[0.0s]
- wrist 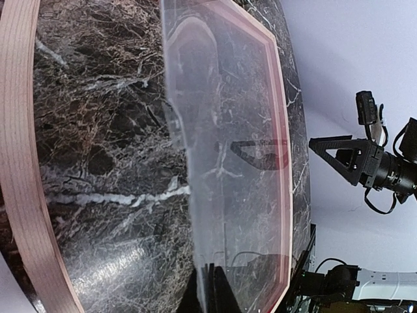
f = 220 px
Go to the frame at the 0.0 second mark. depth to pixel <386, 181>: 26.6 centimeters
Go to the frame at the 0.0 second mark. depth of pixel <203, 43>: 18.7 centimeters
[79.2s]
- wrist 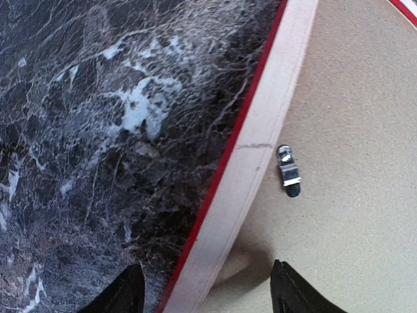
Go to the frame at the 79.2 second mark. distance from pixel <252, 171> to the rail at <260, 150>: 0.9 centimeters
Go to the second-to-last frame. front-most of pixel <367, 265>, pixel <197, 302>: pixel <197, 302>
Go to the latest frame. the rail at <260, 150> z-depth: 8.7 centimeters
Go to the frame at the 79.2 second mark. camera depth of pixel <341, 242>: 10.8 centimeters
